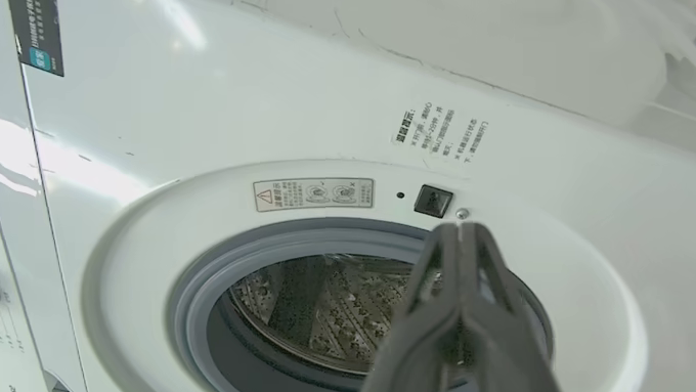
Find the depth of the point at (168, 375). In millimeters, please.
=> ~533mm
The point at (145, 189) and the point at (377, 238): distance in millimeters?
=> ~153mm
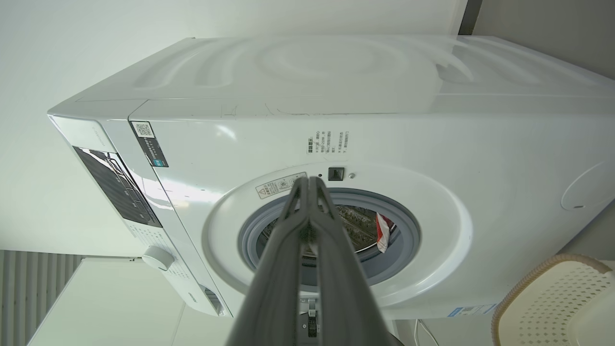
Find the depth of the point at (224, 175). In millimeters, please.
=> ~314mm
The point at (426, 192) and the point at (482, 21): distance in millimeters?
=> ~676mm
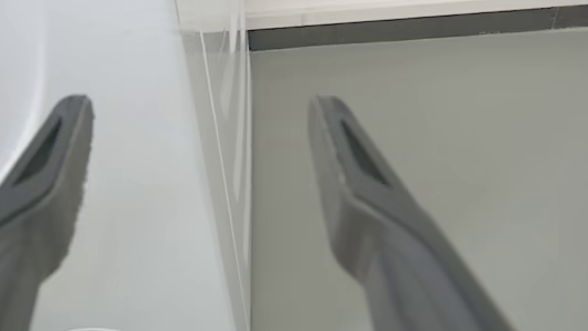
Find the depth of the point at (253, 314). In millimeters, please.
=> ~623mm
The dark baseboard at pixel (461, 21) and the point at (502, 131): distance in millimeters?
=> ~235mm
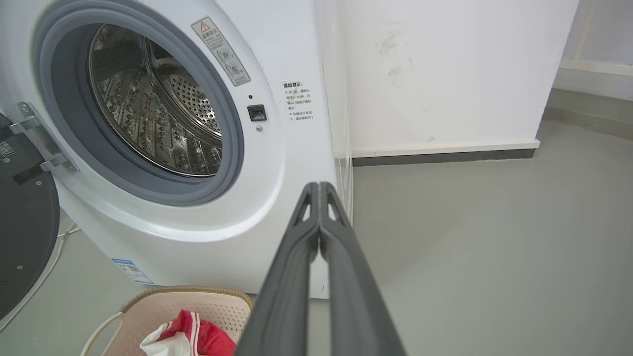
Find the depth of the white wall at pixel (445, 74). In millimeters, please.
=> ~791mm
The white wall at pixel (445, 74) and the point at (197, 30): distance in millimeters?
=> ~782mm
